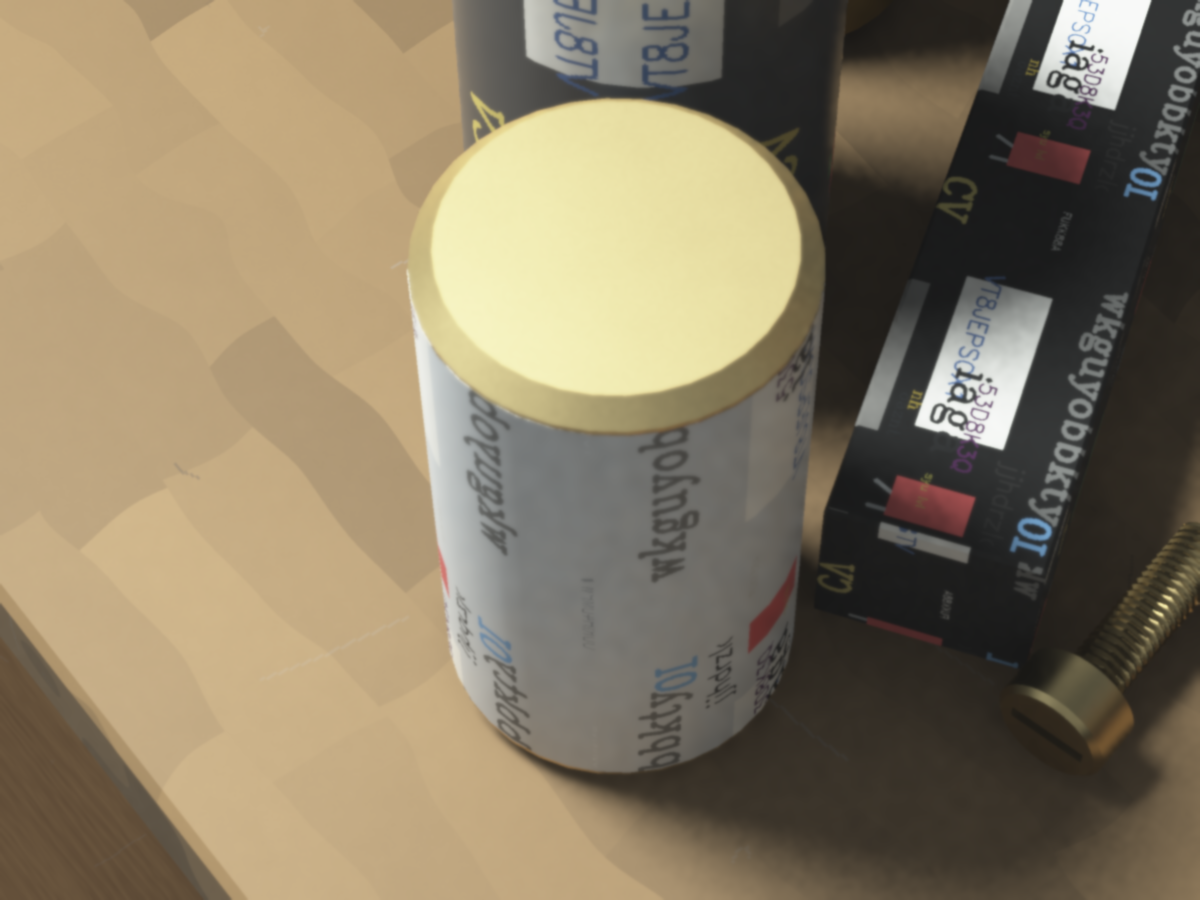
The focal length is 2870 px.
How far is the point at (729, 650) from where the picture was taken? 19.8 inches
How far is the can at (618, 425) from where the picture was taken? 17.1 inches
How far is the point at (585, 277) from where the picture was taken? 17.6 inches
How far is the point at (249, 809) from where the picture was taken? 20.9 inches
